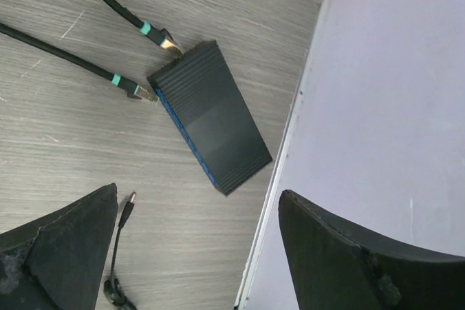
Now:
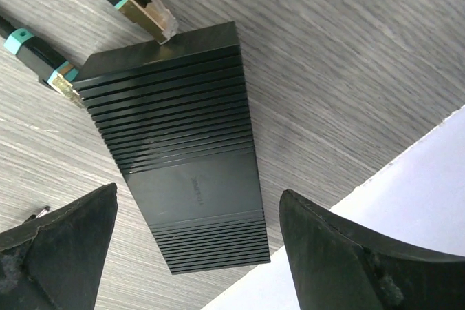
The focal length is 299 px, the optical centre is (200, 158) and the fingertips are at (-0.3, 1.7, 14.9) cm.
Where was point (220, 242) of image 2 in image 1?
[242, 156]
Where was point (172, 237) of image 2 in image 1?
[218, 163]
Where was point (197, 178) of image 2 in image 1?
[218, 116]
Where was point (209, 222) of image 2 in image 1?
[232, 144]
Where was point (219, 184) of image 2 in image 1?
[230, 115]
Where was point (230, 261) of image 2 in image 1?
[253, 169]
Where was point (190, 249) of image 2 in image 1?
[229, 169]
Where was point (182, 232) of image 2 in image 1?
[221, 157]
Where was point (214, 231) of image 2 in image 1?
[237, 149]
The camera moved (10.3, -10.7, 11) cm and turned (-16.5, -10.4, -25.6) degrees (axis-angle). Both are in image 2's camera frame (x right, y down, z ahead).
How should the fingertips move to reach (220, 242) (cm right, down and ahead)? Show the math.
Match in image 1: (242, 156)
Lens distortion: small
Corrected for the turn = (242, 156) rotated by (16.5, 10.4, 25.6) degrees = (317, 101)
Shift in y = 101 - 242 = -141 px
Pixels from centre = 101 - 158 = -57 px
Depth = (focal length * move down - pixels from centre * move ahead) / shift = (299 * (-10.7) - (-57) * 11) / (-141) = (-3199.3 - (-627)) / (-141) = -2572.3 / (-141) = 18.2 cm
Right of the camera = (x - centre x) * depth / focal length = (220 - 200) * 18.2 / 299 = 1.2 cm
Down from the camera = (y - centre y) * depth / focal length = (242 - 158) * 18.2 / 299 = 5.1 cm
From the fingertips = (right, down, depth) - fingertips = (1.2, 5.1, 18.2) - (-0.3, 1.7, 14.9) = (1.5, 3.4, 3.3) cm
Between the fingers? no
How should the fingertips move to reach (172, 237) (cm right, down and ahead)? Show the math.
Match in image 1: (218, 163)
Lens distortion: small
Corrected for the turn = (218, 163) rotated by (16.5, 10.4, 25.6) degrees = (289, 97)
Shift in y = 97 - 237 = -140 px
Pixels from centre = 97 - 158 = -61 px
Depth = (focal length * move down - pixels from centre * move ahead) / shift = (299 * (-10.7) - (-61) * 11) / (-140) = (-3199.3 - (-671)) / (-140) = -2528.3 / (-140) = 18.1 cm
Right of the camera = (x - centre x) * depth / focal length = (172 - 200) * 18.1 / 299 = -1.7 cm
Down from the camera = (y - centre y) * depth / focal length = (237 - 158) * 18.1 / 299 = 4.8 cm
From the fingertips = (right, down, depth) - fingertips = (-1.7, 4.8, 18.1) - (-0.3, 1.7, 14.9) = (-1.4, 3.1, 3.2) cm
Between the fingers? no
